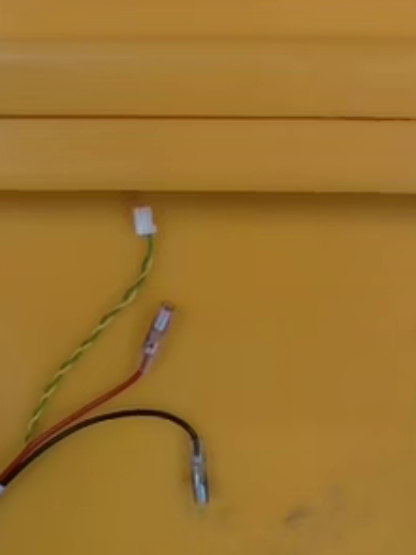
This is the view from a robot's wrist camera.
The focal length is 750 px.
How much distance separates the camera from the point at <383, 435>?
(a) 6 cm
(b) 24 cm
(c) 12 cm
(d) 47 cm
(b) 24 cm
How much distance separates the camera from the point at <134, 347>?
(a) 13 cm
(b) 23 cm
(b) 23 cm
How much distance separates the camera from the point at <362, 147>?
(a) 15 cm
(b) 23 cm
(a) 15 cm
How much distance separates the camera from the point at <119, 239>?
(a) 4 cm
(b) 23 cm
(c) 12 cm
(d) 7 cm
(b) 23 cm
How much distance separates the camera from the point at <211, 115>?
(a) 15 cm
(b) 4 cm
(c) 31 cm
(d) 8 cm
(a) 15 cm
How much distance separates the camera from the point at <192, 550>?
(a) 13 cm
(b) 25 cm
(b) 25 cm
